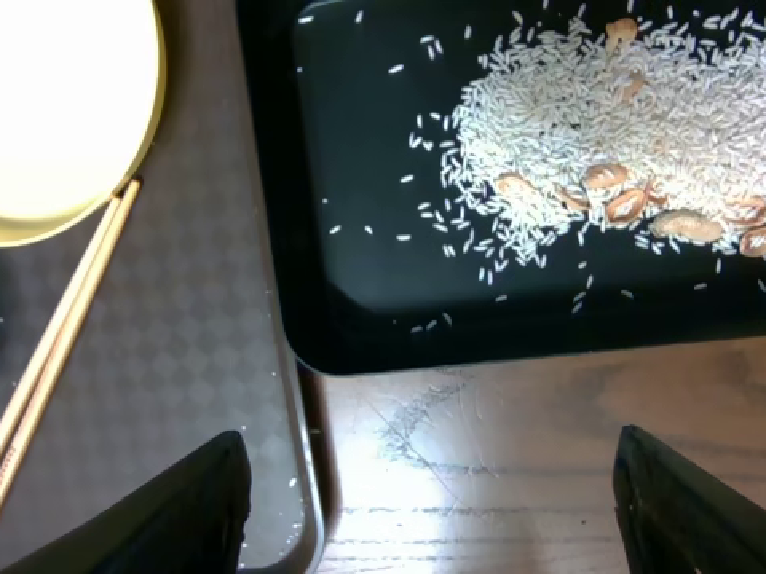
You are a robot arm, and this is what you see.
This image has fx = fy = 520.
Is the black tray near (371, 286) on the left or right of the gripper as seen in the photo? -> Left.
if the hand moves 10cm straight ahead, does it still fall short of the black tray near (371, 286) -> Yes.
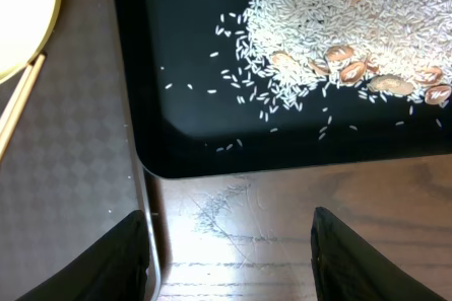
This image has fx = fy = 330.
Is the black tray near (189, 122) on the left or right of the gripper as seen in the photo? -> Left.
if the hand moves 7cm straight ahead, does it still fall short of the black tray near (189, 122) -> Yes.
